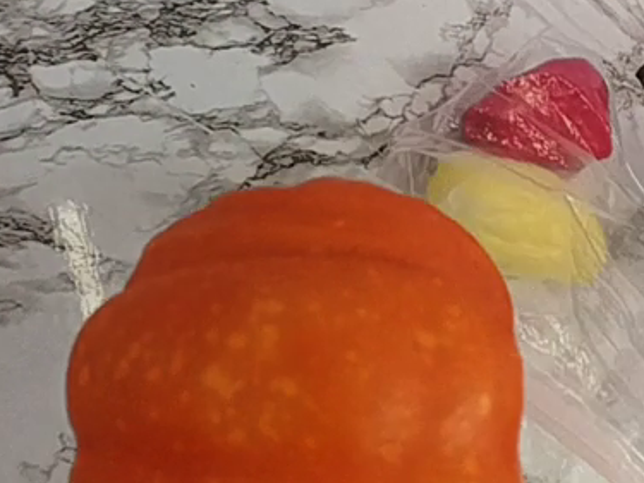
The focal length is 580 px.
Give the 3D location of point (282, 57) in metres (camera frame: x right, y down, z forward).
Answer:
(-0.021, -0.098, 0.298)

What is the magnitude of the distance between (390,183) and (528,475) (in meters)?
0.166

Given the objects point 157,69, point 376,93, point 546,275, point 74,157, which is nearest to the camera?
point 74,157

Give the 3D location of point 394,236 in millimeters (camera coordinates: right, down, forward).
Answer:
(10, -1, 77)

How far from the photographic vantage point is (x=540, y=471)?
0.875ft

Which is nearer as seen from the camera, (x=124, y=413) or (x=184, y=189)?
(x=124, y=413)

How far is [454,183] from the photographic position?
0.266m

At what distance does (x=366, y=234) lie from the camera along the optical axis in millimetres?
75

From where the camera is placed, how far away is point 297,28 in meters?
0.311

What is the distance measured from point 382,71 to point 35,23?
0.634 feet

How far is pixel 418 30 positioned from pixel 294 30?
0.306 ft

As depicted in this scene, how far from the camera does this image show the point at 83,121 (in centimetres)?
23.7

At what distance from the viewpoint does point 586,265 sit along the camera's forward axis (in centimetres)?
30.3

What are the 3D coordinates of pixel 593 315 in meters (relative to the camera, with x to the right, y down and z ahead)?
(0.162, 0.046, 0.319)

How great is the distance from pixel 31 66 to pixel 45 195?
0.066 metres

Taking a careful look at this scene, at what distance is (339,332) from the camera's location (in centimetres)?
6.0

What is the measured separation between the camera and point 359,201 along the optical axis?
80 mm

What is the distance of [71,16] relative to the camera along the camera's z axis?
0.827ft

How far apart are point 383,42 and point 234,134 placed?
0.127 m

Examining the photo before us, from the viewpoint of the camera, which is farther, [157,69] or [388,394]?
[157,69]

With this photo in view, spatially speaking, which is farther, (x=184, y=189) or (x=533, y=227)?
(x=533, y=227)

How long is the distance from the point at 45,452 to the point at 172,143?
14.2cm

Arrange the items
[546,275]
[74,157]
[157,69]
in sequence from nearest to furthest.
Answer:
[74,157], [157,69], [546,275]
